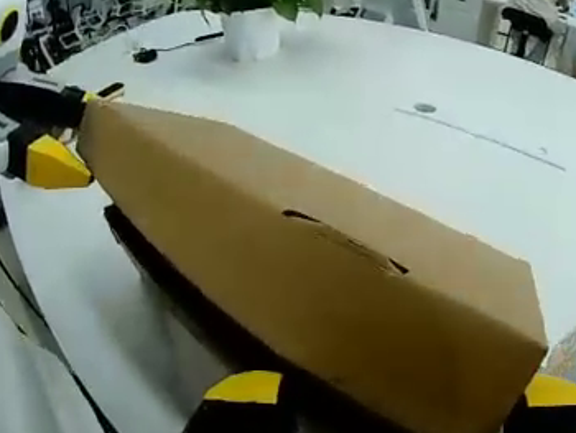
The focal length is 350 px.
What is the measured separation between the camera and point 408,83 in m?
0.613

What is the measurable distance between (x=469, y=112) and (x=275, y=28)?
48.7 cm

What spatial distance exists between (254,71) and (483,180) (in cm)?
52.9

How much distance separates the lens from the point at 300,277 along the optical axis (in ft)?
0.310

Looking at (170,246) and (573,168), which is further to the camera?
(573,168)

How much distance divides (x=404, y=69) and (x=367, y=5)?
2034 millimetres

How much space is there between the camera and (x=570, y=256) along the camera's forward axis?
0.279 metres

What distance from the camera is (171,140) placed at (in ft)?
0.478

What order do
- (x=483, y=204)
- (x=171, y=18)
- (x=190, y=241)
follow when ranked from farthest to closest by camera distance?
(x=171, y=18) > (x=483, y=204) > (x=190, y=241)

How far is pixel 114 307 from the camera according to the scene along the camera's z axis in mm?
307

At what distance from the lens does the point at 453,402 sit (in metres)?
0.069

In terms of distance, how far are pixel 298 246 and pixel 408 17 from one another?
1.211m

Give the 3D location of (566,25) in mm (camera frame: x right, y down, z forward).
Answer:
(1959, -1507, 1679)

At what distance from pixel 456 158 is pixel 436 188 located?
0.078 metres

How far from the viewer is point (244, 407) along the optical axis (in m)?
0.090

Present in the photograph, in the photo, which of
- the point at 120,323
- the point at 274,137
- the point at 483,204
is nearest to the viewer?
the point at 120,323

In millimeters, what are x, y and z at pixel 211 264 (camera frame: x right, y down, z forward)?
(-26, 15, 114)

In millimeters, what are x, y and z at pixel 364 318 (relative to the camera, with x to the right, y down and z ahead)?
(18, 26, 83)

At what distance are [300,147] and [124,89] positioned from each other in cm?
52.8

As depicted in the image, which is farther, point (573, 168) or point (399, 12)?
point (399, 12)

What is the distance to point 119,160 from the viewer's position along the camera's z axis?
0.160 m

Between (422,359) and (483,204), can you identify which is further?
(483,204)

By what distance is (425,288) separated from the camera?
0.076 meters
